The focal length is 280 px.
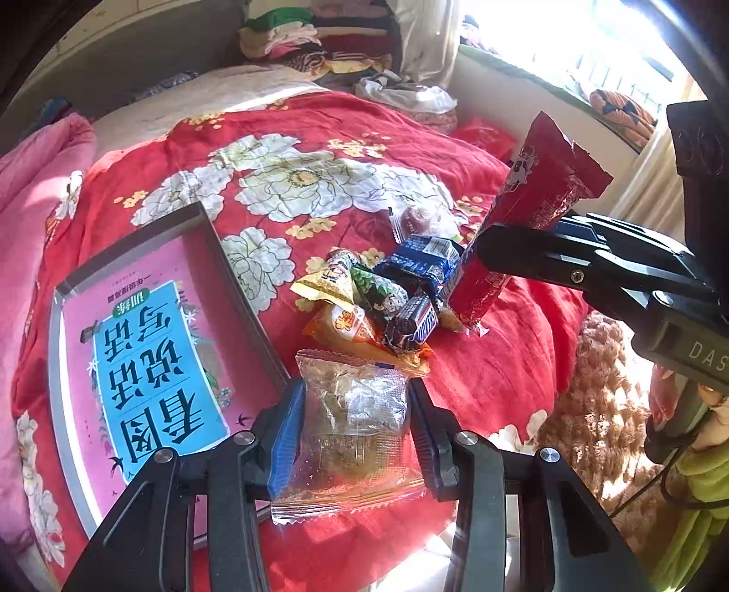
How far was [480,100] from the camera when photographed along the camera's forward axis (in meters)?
1.183

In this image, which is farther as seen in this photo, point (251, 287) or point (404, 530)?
point (251, 287)

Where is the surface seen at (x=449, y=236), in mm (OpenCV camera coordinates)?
(104, -86, 302)

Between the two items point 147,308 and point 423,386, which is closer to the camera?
point 423,386

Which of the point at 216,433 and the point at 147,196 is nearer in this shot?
the point at 216,433

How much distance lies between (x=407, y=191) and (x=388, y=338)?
21.7 cm

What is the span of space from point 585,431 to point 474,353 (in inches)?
6.57

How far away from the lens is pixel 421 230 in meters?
0.276

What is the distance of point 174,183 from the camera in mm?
323

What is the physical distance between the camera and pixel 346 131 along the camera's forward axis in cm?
43.7

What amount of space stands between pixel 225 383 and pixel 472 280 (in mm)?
185

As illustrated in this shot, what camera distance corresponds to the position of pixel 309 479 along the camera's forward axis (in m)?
0.085

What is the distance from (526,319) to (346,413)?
22.2 cm

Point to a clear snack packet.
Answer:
(353, 424)

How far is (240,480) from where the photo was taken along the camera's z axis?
0.058m

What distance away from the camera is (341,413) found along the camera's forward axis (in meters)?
0.099

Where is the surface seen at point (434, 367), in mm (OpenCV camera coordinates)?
(62, 46, 223)

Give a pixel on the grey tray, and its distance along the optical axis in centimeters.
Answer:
[240,303], 22.2 centimeters

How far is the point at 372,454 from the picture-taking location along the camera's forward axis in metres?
0.093

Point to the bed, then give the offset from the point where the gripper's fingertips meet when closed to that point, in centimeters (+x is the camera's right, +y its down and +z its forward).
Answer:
(501, 387), offset (12.2, 3.0, 8.1)
